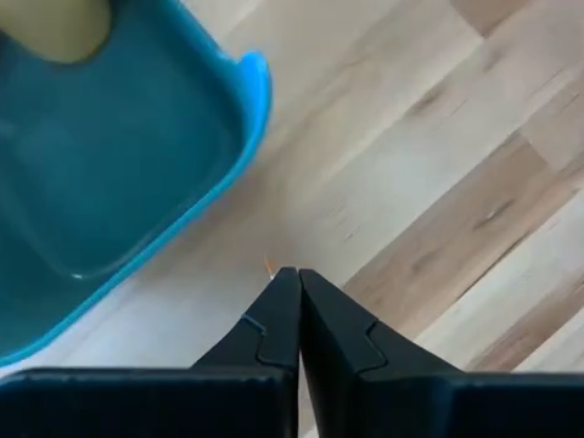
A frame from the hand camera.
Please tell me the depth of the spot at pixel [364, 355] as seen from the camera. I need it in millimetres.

About 61 mm.

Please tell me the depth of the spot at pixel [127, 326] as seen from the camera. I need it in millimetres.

About 193 mm.

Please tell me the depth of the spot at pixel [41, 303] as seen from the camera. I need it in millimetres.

About 169 mm.

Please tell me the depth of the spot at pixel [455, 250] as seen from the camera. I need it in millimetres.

About 206 mm.

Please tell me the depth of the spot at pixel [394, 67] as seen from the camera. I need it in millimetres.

About 205 mm.

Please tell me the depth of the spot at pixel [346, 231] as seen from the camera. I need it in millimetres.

About 202 mm.

